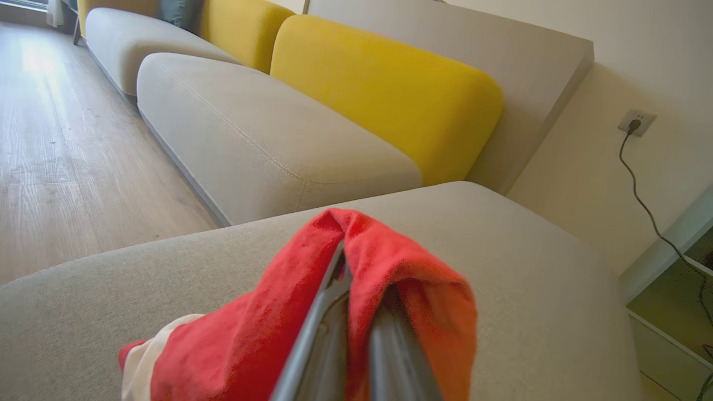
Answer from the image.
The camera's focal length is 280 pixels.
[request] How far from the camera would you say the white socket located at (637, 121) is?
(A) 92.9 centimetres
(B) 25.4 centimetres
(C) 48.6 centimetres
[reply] (A)
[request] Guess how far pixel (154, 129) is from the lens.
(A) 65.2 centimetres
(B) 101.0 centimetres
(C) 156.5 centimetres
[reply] (B)
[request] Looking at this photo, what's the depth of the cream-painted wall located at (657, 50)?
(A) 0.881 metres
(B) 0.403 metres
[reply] (A)
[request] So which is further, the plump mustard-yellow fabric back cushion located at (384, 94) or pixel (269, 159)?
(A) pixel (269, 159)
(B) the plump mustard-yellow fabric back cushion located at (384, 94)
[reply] (B)
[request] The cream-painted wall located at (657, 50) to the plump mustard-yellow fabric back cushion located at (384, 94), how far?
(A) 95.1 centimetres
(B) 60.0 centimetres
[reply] (A)
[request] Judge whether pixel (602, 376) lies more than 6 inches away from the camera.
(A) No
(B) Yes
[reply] (B)
